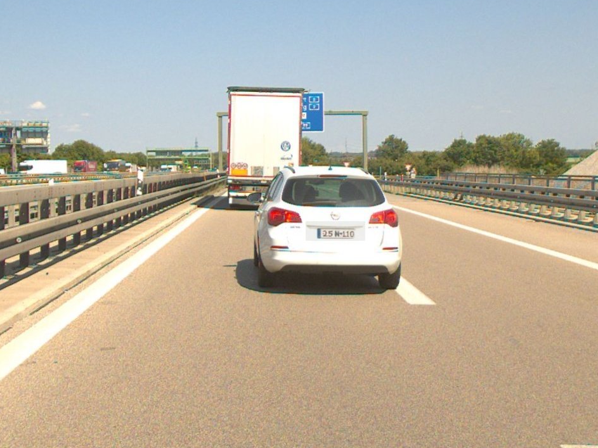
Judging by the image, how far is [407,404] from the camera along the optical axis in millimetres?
6699

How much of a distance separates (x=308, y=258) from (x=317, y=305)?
50cm

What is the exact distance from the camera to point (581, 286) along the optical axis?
528 inches

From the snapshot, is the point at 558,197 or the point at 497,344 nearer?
the point at 497,344

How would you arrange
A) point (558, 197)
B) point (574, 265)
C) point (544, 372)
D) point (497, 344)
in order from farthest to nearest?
1. point (558, 197)
2. point (574, 265)
3. point (497, 344)
4. point (544, 372)

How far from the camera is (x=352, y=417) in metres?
6.35

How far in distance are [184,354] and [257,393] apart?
1.44 meters

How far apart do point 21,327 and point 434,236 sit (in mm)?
14657

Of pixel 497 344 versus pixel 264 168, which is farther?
pixel 264 168

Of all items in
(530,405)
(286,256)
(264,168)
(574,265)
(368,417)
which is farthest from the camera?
(264,168)

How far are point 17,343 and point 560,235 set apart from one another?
56.8 ft

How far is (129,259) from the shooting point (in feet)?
52.9

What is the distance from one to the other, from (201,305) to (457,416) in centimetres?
505

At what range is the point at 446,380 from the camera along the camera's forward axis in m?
7.45

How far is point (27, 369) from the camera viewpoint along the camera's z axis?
301 inches

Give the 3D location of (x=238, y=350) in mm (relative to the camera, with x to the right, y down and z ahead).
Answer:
(-512, 1005, 8600)

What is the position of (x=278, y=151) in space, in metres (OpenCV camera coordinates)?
(-0.72, -2.34, 34.30)

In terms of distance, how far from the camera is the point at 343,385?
7.23 meters

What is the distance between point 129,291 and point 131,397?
215 inches

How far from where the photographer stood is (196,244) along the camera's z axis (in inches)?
762

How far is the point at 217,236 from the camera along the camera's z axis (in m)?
21.9

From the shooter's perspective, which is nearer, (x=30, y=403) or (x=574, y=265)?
(x=30, y=403)

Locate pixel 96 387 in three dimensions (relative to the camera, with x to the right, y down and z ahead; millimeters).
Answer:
(-1384, 1067, 7030)
